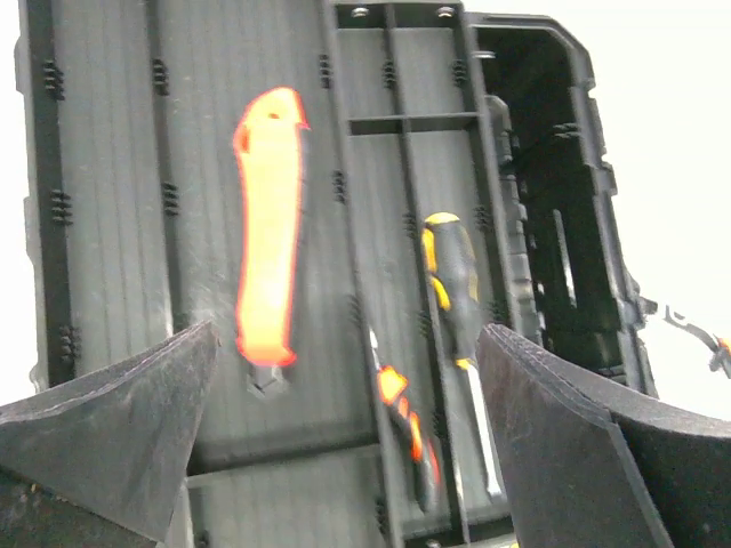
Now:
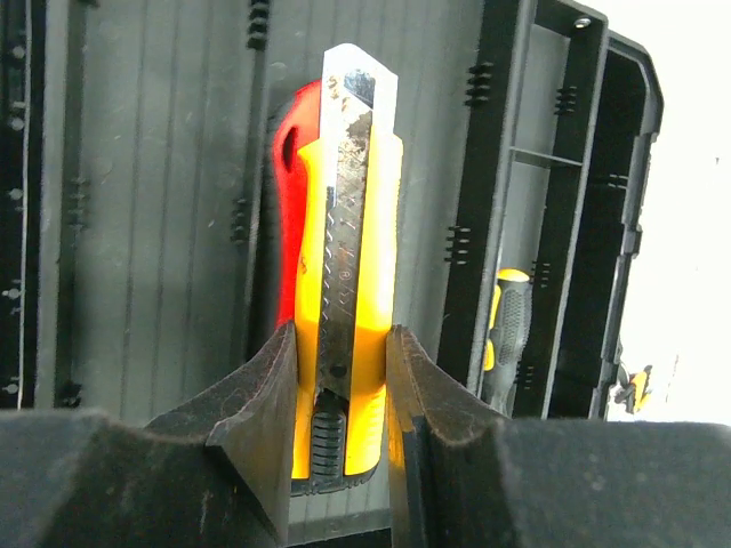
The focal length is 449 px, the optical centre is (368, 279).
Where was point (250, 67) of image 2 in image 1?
[159, 107]
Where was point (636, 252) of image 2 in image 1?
[614, 188]
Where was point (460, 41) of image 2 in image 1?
[307, 49]
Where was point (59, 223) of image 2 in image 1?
[45, 214]
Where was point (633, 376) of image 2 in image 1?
[720, 338]
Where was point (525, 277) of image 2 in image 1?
[454, 218]
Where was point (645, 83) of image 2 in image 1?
[564, 43]
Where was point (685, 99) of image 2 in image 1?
[660, 50]
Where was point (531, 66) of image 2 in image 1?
[416, 58]
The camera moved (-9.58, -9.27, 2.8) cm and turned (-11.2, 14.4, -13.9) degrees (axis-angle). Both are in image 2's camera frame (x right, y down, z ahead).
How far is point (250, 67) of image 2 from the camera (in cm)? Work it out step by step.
Same point in image 1: (159, 107)
Lens distortion: small
With the camera's turn undone = (159, 107) rotated by (11.2, -14.4, 13.9) degrees = (39, -123)
Disparity in x = 39 - 250 = -211 px
Pixels from centre = 39 - 368 = -329 px
Depth = (focal length * move right - pixels from centre * move ahead) / disparity = (449 * (-9.58) - (-329) * 2.8) / (-211) = (-4301.42 - (-921.2)) / (-211) = -3380.22 / (-211) = 16.0 cm
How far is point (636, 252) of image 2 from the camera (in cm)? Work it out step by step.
Same point in image 1: (614, 188)
Lens distortion: small
With the camera's turn undone = (614, 188) rotated by (11.2, -14.4, 13.9) degrees = (514, 154)
Disparity in x = 514 - 636 = -122 px
Pixels from centre = 514 - 368 = 146 px
Depth = (focal length * move right - pixels from centre * move ahead) / disparity = (449 * (-9.58) - 146 * 2.8) / (-122) = (-4301.42 - 408.8) / (-122) = -4710.22 / (-122) = 38.6 cm
